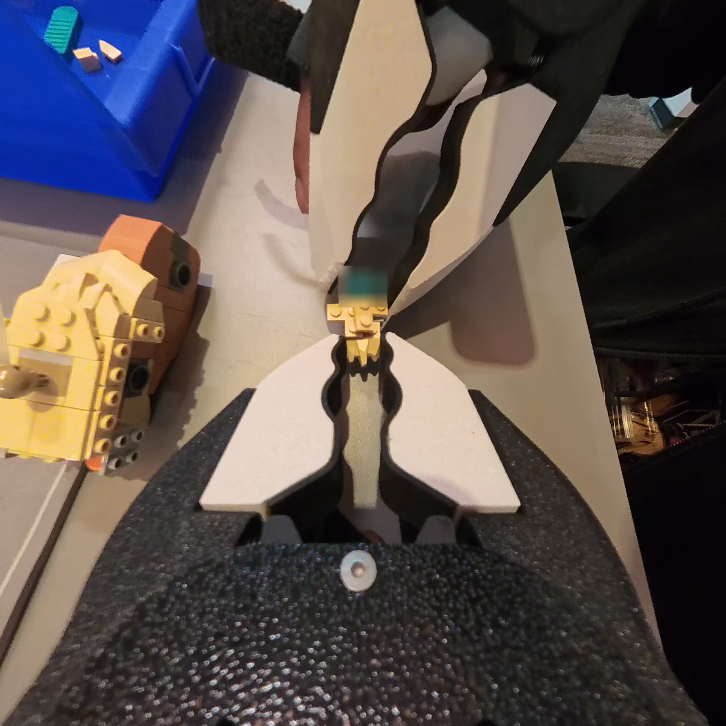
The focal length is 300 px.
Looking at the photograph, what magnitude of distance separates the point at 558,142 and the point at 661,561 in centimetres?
23.6

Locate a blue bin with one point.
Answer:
(98, 98)

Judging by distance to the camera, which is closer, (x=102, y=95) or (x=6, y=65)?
(x=6, y=65)

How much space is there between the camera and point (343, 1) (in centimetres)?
8.3

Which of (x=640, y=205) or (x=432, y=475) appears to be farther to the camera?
(x=640, y=205)

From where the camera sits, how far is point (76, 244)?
0.167 m

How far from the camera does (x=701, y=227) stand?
17.2 cm

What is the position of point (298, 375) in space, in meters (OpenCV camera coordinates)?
(-0.021, 0.004, 0.100)

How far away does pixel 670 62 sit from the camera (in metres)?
0.214

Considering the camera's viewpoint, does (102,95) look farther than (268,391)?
Yes

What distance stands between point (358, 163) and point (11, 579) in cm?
19.9

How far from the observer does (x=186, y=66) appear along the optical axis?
158 mm

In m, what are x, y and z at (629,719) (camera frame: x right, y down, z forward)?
(0.032, 0.042, 0.036)

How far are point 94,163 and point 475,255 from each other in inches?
8.25

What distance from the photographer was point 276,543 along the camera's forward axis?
56 mm

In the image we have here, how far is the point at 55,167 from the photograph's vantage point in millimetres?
159

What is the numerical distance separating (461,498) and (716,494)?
194 mm

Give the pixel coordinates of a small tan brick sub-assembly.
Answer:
(355, 314)

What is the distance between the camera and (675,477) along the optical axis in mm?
176
